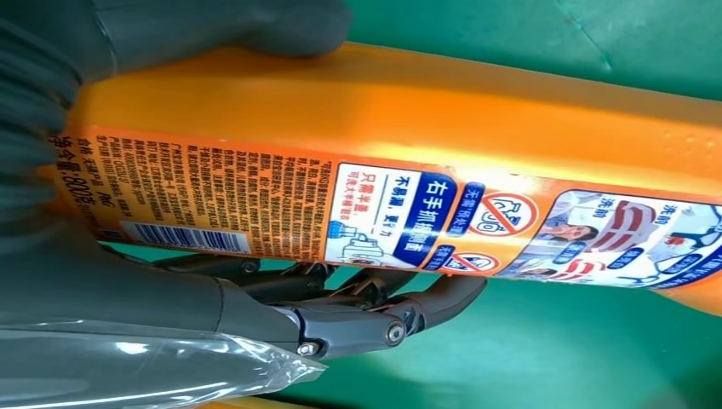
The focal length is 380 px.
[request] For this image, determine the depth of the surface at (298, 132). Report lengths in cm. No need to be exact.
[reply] Approximately 9 cm.
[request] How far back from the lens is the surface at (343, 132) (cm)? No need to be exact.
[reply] Depth: 9 cm.
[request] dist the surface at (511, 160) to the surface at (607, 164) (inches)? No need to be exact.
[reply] roughly 1 in
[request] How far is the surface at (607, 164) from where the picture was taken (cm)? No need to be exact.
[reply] 9 cm.
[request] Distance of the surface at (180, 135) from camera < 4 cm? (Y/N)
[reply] N
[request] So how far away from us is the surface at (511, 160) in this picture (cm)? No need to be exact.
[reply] 9 cm, roughly.
